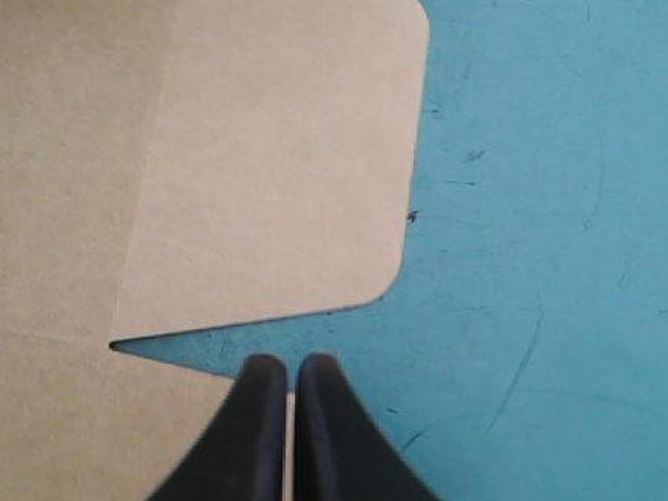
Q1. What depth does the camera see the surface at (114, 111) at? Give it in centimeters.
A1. 29.6 cm

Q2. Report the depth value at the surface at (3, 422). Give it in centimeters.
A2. 26.9 cm

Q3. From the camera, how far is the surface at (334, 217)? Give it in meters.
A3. 0.289 m

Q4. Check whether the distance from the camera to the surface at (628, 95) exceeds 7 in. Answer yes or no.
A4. yes

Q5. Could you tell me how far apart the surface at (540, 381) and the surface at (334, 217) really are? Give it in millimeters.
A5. 93 mm

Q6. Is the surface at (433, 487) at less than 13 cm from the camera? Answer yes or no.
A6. no

